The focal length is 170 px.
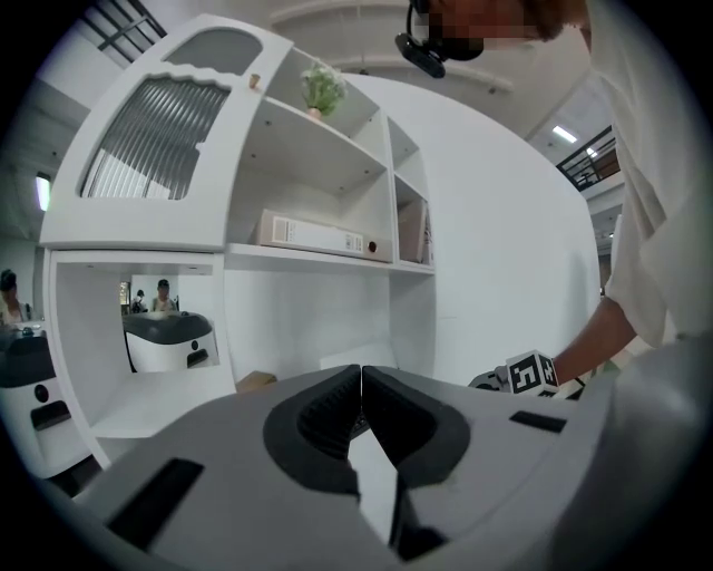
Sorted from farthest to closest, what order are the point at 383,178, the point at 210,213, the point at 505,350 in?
the point at 505,350, the point at 383,178, the point at 210,213

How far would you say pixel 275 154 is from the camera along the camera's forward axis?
36.5 cm

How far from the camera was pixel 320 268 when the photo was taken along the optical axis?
1.308ft

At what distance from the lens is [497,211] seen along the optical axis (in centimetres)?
73.7

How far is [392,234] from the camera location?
461 millimetres

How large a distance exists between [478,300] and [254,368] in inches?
55.95

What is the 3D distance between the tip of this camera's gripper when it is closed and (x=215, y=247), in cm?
22.6

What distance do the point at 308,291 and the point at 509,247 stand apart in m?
1.160

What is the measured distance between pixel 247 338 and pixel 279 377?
0.335 metres

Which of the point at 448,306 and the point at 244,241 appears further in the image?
the point at 448,306

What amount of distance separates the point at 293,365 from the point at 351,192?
1005mm

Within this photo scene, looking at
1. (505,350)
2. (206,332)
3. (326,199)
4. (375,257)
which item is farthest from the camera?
(206,332)

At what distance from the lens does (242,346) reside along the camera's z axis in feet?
3.263

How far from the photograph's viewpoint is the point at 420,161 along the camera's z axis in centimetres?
67.2

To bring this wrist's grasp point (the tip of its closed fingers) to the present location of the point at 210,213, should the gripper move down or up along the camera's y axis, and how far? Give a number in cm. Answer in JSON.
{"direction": "up", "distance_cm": 14.4}

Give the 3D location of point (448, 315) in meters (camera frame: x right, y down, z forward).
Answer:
(0.429, 0.150, 0.745)

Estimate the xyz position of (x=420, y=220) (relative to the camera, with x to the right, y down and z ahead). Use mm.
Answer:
(230, -238, 587)

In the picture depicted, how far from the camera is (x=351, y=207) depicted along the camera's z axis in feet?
1.902

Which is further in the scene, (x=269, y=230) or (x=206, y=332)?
(x=206, y=332)

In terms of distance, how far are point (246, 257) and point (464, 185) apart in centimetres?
103.9

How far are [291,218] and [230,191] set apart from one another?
10.3 cm

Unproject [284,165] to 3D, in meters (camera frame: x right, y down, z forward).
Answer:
(-0.220, -0.352, 0.416)

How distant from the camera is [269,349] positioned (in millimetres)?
974

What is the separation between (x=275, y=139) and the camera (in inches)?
12.42

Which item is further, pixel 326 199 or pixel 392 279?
pixel 392 279

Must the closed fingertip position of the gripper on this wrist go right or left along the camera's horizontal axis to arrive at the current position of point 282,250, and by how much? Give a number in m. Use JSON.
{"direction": "left", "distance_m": 0.130}

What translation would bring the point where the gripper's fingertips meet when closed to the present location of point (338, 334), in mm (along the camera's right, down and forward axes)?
(-126, 233, 825)
